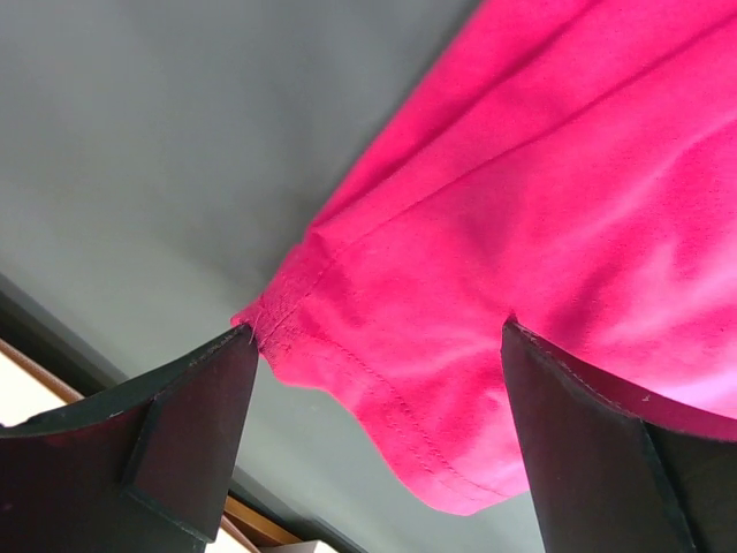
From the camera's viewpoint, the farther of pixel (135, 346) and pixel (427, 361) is pixel (135, 346).
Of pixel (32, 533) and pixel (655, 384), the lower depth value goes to pixel (32, 533).
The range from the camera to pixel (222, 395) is 11.7 cm.
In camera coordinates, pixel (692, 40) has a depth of 9.0 cm.
